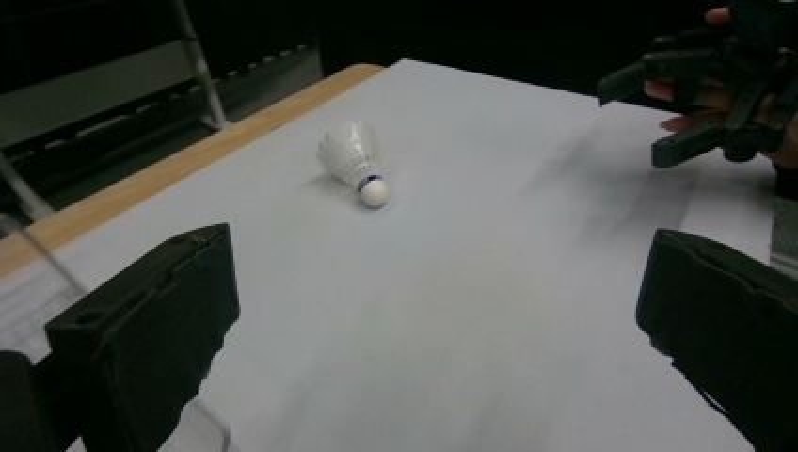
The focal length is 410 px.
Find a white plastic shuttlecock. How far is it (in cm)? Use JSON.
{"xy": [347, 155], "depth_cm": 37.8}
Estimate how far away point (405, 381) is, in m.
0.250
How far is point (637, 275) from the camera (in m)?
0.307
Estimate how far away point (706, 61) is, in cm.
31.1
